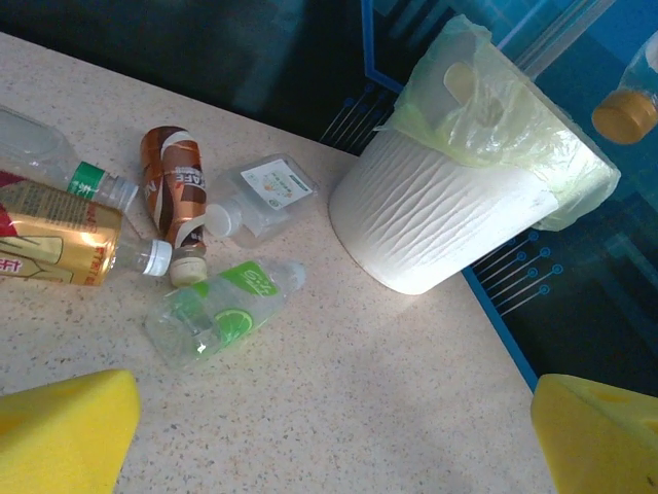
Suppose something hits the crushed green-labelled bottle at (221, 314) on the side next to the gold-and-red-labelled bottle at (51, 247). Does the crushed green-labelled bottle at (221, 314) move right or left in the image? Right.
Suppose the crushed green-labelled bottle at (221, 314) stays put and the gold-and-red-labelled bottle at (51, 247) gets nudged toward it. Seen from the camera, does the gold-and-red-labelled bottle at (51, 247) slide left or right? Right.
